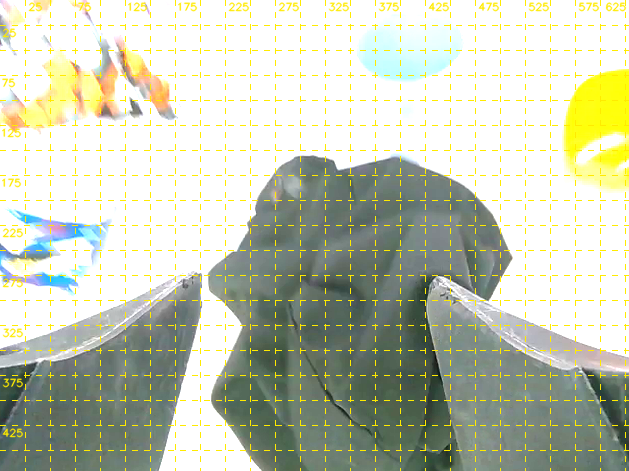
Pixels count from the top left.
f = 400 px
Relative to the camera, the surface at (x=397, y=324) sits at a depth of 159 millimeters.
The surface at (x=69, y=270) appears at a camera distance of 407 millimeters.
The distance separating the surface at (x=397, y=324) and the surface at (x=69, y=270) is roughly 376 millimeters.
